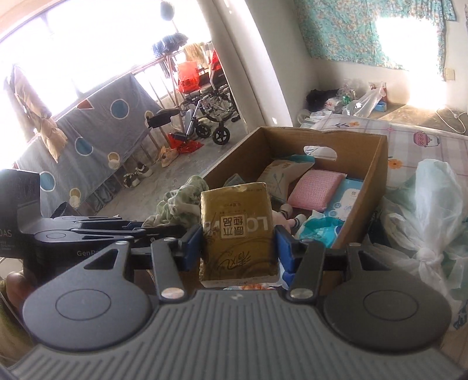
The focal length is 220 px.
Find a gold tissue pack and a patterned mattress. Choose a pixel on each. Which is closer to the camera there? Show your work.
Gold tissue pack: pixel (238, 230), depth ≈ 11.8 cm
Patterned mattress: pixel (415, 140), depth ≈ 41.3 cm
Compare the depths: 11.8 < 41.3
Closer to the camera: gold tissue pack
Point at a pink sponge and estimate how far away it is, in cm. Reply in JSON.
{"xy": [316, 187], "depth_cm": 39.9}
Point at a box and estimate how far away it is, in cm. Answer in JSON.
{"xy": [371, 187], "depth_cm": 26.0}
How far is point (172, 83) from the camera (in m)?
2.278
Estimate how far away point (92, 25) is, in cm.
164.3
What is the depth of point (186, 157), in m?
2.123
